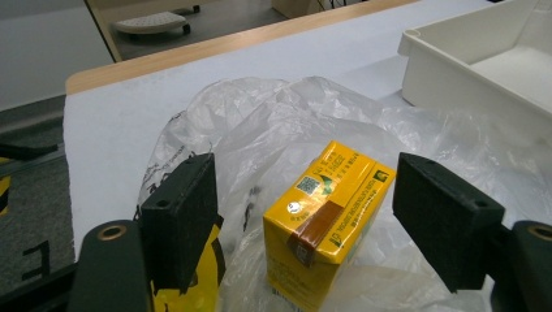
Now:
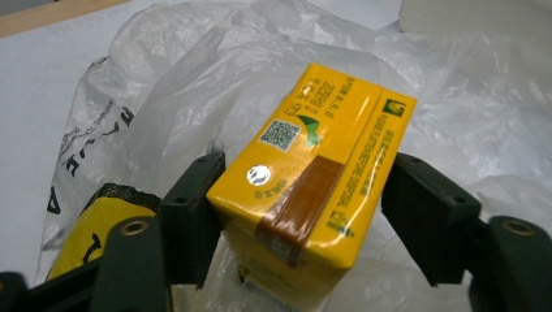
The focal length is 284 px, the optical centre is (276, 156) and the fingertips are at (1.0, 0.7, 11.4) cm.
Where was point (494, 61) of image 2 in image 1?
[477, 133]
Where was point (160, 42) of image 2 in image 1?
[222, 106]
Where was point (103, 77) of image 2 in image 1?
[179, 128]
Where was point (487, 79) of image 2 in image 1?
[472, 147]
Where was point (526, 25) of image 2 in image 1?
[497, 109]
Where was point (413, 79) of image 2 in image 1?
[411, 143]
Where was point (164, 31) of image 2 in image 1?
[226, 99]
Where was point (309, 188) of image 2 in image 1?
[321, 219]
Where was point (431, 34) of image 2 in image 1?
[429, 107]
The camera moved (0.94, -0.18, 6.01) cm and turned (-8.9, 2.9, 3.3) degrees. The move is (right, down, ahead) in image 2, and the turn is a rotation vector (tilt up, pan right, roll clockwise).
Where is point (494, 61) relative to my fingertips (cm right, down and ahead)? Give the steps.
In image 1: (477, 133)
Lens distortion: small
With the camera's turn undone = (477, 133) rotated by (8.9, -2.9, -3.3) degrees = (458, 78)
Shift in x = 458 - 494 = -36 px
Pixels from centre = 458 - 276 = 182 px
Depth = (focal length · move right - pixels from centre · move ahead) / shift = (284 · 0.94 - 182 · 6.01) / (-36) = (266.96 - 1093.82) / (-36) = -826.86 / (-36) = 23.0 cm
Right of the camera ≈ 17.9 cm
Down from the camera ≈ -7.7 cm
Offset = (right, down, depth) - fingertips = (17.9, -7.7, 23.0) - (1.0, 0.7, 11.4) = (16.9, -8.4, 11.6) cm
Is that point where the fingertips would close? no
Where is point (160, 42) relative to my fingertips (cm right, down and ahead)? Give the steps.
In image 1: (222, 106)
Lens distortion: small
With the camera's turn undone = (222, 106) rotated by (8.9, -2.9, -3.3) degrees = (200, 62)
Shift in x = 200 - 160 = 40 px
Pixels from centre = 200 - 276 = -76 px
Depth = (focal length · move right - pixels from centre · move ahead) / shift = (284 · 0.94 - (-76) · 6.01) / 40 = (266.96 - (-456.76)) / 40 = 723.72 / 40 = 18.1 cm
Right of the camera = (x - centre x) · depth / focal length = (160 - 276) · 18.1 / 284 = -7.4 cm
Down from the camera = (y - centre y) · depth / focal length = (42 - 156) · 18.1 / 284 = -7.3 cm
Offset = (right, down, depth) - fingertips = (-7.4, -7.3, 18.1) - (1.0, 0.7, 11.4) = (-8.4, -8.0, 6.7) cm
Is that point where the fingertips would close? no
